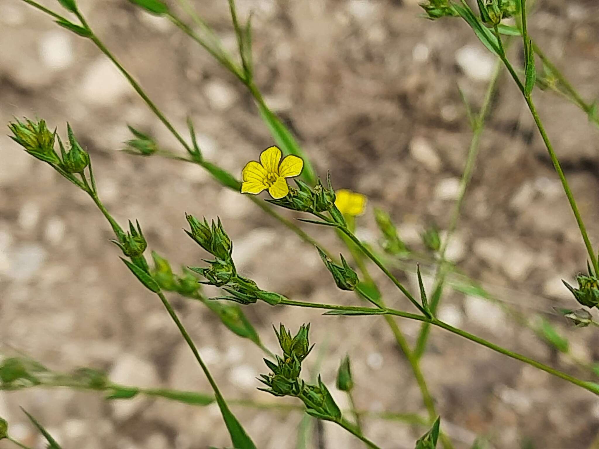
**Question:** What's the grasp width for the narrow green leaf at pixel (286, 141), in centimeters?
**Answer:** 0.3cm

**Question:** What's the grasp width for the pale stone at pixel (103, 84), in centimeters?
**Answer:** 1.2cm

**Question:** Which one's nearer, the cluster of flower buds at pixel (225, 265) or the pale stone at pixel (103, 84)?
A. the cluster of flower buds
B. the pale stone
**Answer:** A

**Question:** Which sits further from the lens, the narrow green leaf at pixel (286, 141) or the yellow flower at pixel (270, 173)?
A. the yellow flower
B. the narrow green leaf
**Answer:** B

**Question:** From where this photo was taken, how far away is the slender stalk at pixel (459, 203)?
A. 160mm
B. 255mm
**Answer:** A

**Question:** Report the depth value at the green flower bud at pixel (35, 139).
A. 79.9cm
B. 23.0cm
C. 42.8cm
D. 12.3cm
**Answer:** D

